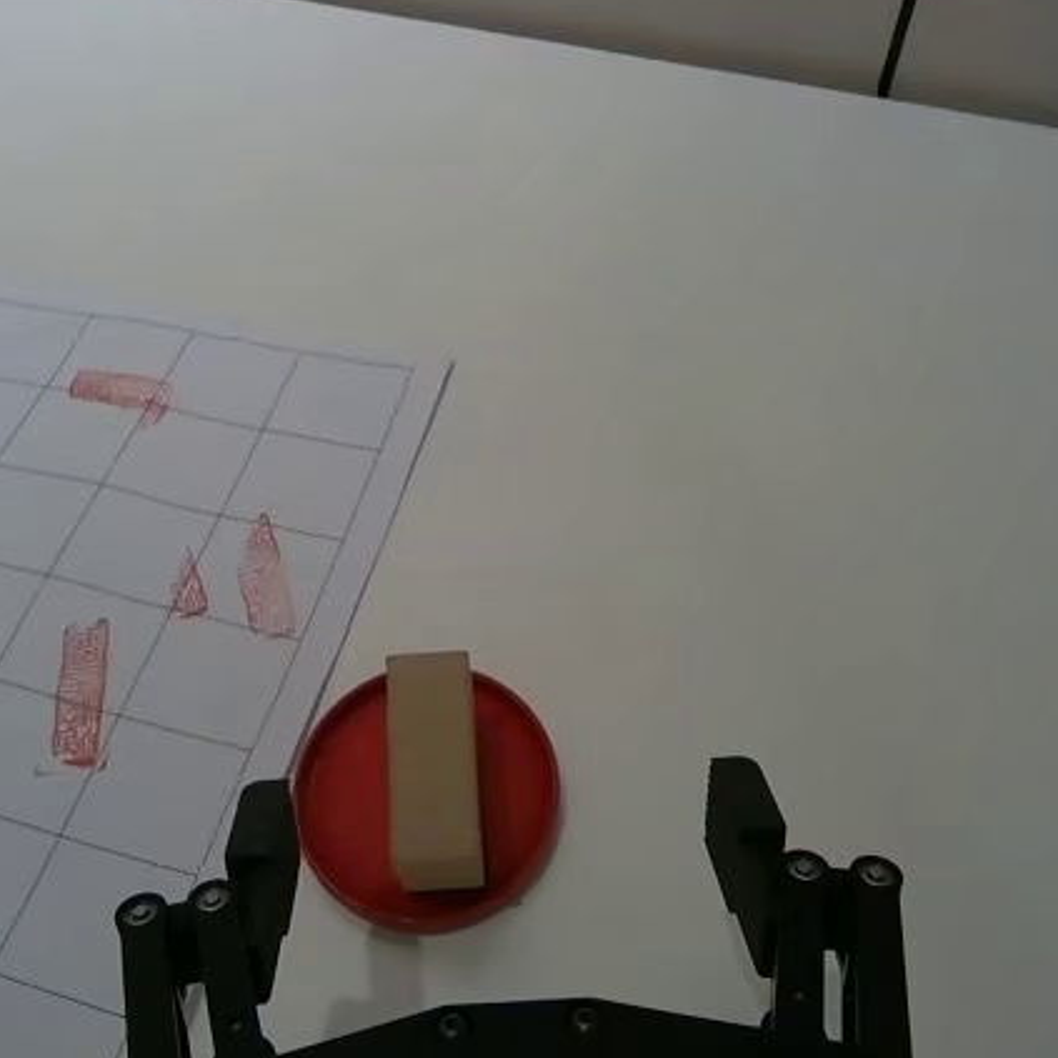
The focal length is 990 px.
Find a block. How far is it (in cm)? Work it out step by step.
Position in the image: (436, 814)
Opposite edges: (427, 653), (439, 888)
Apparent size = sqrt((439 - 427)**2 + (888 - 653)**2) = 235 px
Physical size ~ 5.0 cm
Distance from the camera = focal length * physical size / apparent size = 990 * 5.0 / 235 = 21.1 cm
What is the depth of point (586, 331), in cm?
31.4
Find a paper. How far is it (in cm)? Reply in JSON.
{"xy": [23, 596], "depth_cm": 28.1}
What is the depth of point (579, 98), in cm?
36.7
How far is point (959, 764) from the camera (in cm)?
24.2
